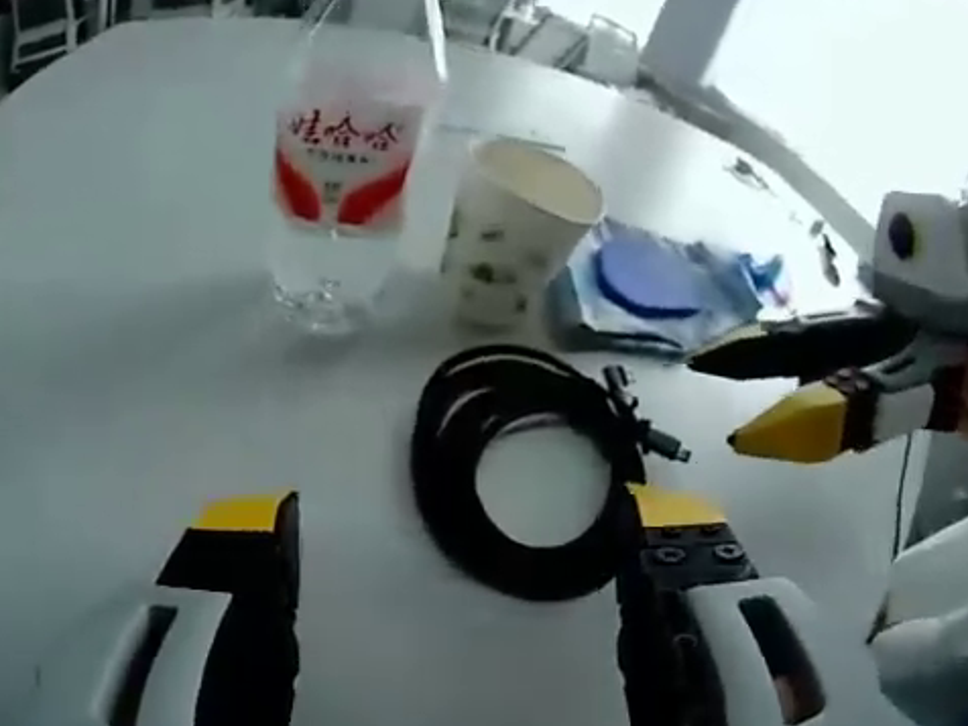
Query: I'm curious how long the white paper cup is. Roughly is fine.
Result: Approx. 97mm.
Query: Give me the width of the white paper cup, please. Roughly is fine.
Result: Approx. 55mm.
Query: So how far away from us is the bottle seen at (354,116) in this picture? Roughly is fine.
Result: Approx. 119mm.
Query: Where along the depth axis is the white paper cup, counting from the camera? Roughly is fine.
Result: Approx. 164mm.
